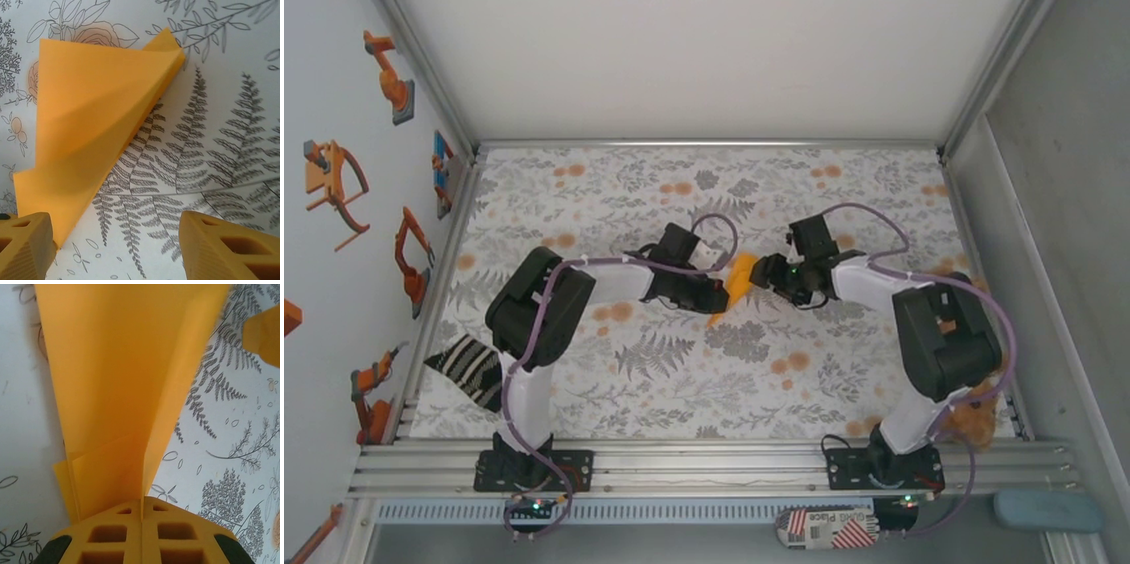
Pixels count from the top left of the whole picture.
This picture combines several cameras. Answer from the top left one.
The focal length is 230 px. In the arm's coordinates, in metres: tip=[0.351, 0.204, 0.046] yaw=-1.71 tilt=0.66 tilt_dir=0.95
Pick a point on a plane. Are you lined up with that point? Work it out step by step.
Plane: at (96, 117)
Going straight down, the gripper lands at: (148, 197)
Error right in the image ≈ -0.026 m
Error up in the image ≈ 0.042 m
Image right, in the arm's axes = (cos(yaw), sin(yaw)) = (cos(-1.71), sin(-1.71)) = (-0.139, -0.990)
Image up, in the arm's axes = (-sin(yaw), cos(yaw)) = (0.990, -0.139)
Move = error right × image right + error up × image up = -0.026 × (-0.139, -0.990) + 0.042 × (0.990, -0.139) = (0.045, 0.020) m
Target = tip + move = (0.351, 0.204) + (0.045, 0.020) = (0.396, 0.224) m
Length of the move = √(0.045² + 0.020²) = 0.049 m
Lined up (within 0.02 m)? 0.049 ≥ 0.02, so no
